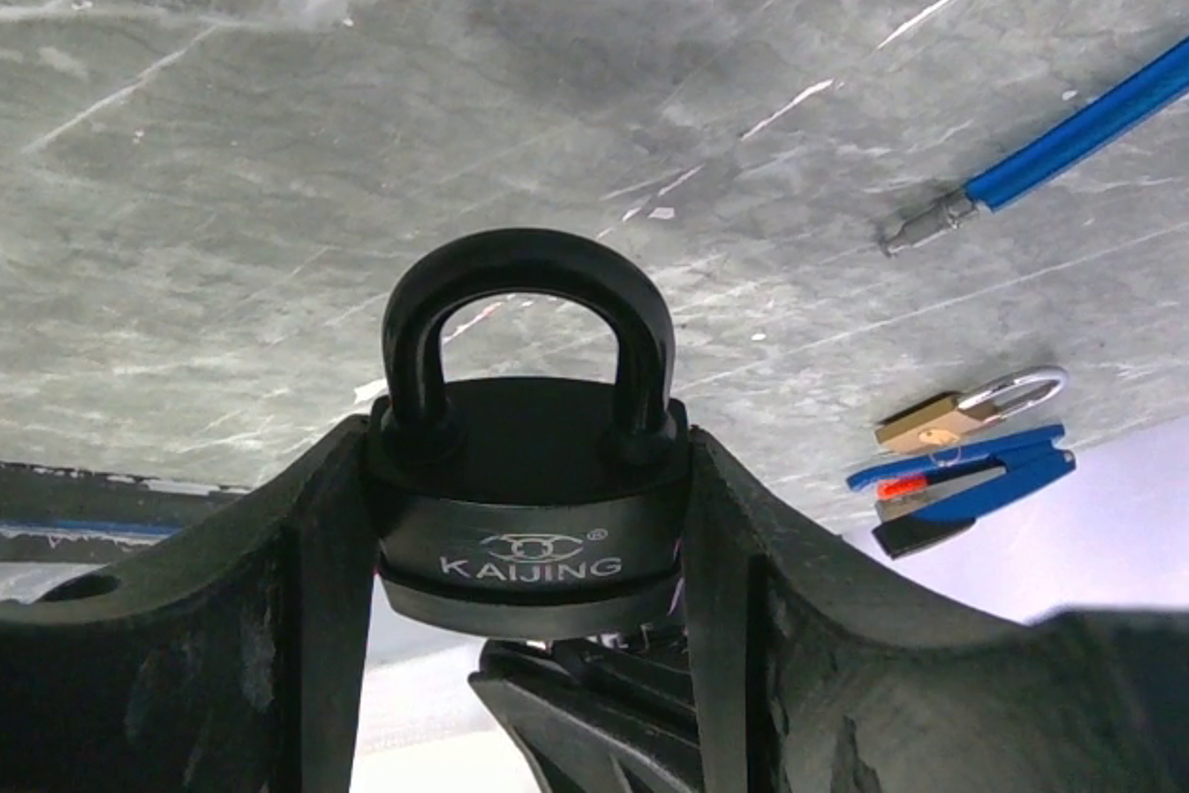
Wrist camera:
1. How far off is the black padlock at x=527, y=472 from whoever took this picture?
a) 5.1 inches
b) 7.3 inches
a)
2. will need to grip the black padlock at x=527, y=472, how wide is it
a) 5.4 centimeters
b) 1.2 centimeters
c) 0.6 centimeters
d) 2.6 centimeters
a)
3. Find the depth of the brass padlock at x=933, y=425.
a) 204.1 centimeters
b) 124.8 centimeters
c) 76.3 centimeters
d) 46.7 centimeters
d)
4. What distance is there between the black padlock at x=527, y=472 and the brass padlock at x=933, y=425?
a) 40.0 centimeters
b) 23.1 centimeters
a)
